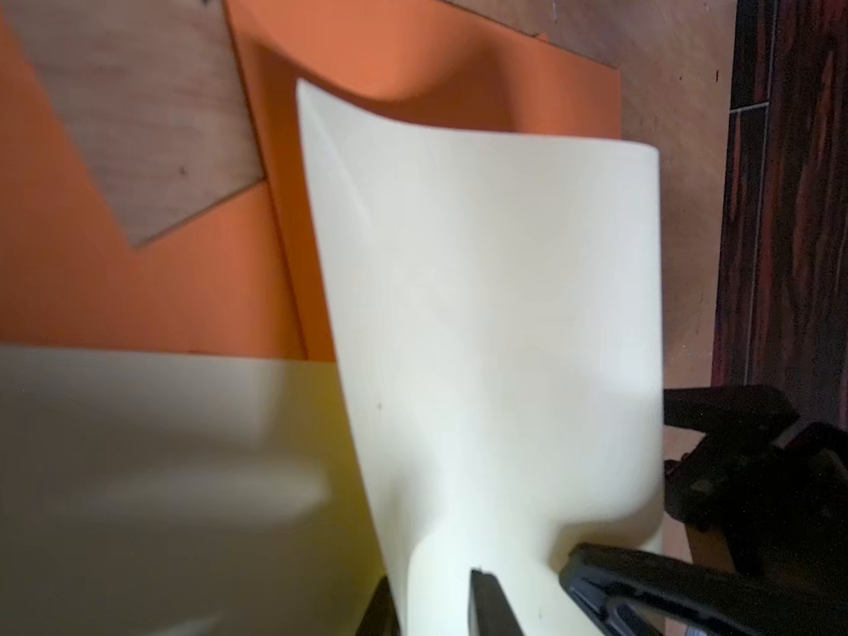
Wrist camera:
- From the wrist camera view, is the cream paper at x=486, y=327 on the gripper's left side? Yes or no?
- No
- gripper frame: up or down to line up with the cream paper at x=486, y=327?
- Up
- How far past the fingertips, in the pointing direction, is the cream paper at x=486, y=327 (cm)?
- About 3.1 centimeters
